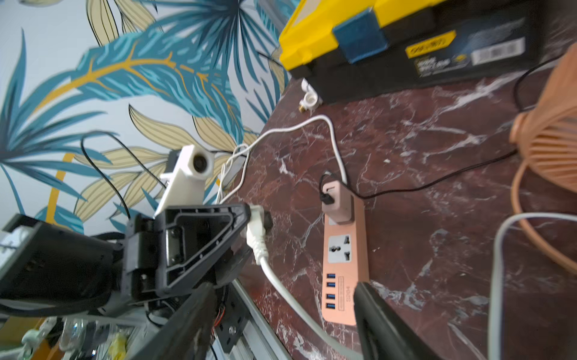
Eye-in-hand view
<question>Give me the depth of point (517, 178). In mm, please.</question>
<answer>196 millimetres</answer>
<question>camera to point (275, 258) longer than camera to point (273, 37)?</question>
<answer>no</answer>
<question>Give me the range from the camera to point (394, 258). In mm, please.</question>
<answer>248 millimetres</answer>
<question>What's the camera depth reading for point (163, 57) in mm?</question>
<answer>568 millimetres</answer>
